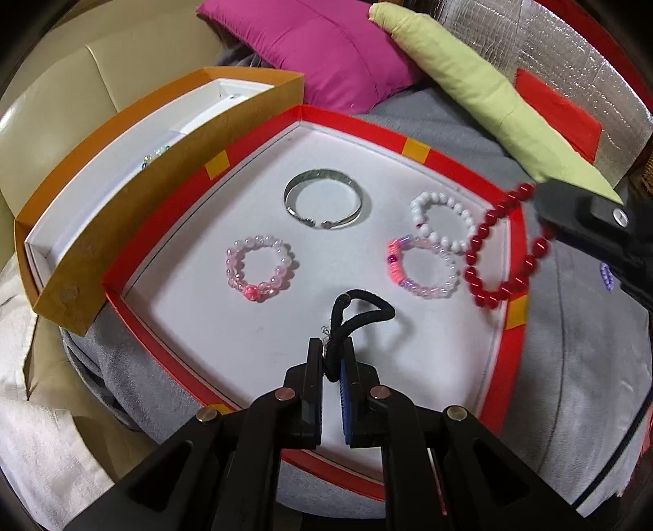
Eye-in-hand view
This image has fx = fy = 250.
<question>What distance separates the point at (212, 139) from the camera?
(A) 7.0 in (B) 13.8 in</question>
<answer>(A) 7.0 in</answer>
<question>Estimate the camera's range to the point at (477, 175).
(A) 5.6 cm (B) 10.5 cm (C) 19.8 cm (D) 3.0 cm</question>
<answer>(C) 19.8 cm</answer>
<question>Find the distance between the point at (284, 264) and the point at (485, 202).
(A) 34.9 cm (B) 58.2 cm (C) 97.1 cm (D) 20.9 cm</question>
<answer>(D) 20.9 cm</answer>
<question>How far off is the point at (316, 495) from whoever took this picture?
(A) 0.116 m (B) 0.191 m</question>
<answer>(A) 0.116 m</answer>
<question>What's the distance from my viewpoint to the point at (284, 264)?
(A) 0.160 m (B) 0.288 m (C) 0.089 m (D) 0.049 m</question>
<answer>(A) 0.160 m</answer>
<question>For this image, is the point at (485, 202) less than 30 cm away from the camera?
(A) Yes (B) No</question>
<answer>(A) Yes</answer>
